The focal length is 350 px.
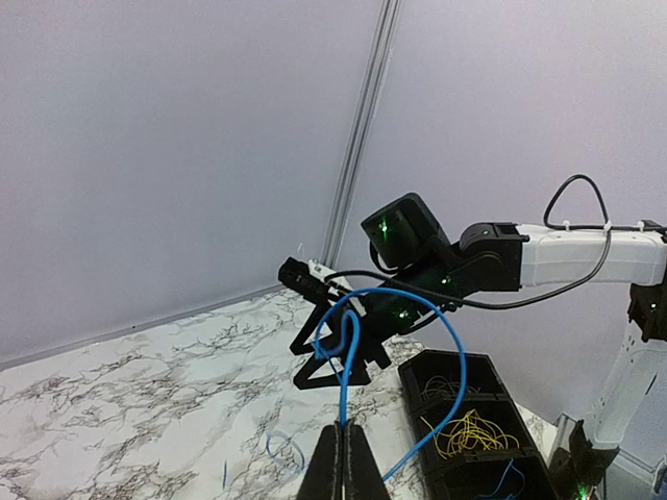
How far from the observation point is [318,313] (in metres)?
0.412

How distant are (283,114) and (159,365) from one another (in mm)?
537

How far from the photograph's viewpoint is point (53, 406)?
1.249ft

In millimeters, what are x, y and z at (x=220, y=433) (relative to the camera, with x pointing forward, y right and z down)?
(451, -175, 258)

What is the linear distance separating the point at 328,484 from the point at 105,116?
56.7cm

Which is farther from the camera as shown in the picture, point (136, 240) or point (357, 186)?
point (357, 186)

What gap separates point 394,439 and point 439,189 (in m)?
0.522

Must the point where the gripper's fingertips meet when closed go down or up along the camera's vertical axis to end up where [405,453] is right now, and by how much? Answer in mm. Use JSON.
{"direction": "down", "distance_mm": 255}

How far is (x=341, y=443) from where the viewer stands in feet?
0.262

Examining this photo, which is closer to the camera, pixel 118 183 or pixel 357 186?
pixel 118 183

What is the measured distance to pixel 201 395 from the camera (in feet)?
1.665

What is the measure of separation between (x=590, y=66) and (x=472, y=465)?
2.342 ft

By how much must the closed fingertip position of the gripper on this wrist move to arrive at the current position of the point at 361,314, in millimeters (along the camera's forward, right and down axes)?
(277, 21, 7)

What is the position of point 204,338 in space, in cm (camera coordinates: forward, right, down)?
(63.3, -26.0, 15.5)

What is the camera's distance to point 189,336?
0.622 meters

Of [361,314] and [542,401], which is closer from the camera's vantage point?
[361,314]

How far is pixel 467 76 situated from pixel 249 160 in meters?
0.492

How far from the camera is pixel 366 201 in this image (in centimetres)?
89.1

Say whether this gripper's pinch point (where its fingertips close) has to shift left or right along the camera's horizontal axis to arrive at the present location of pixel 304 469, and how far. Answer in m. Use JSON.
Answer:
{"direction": "left", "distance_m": 0.050}

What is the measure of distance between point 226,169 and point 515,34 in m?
0.648

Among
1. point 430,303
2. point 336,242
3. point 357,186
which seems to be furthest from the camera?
point 336,242

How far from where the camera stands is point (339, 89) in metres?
0.748

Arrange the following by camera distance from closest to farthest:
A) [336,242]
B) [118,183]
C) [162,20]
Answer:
[162,20] → [118,183] → [336,242]

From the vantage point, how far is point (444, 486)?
394 mm

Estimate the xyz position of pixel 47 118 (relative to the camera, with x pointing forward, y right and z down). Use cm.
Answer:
(35.4, -41.7, -19.8)

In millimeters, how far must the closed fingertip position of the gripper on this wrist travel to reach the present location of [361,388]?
549

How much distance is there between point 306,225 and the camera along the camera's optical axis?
87.5cm
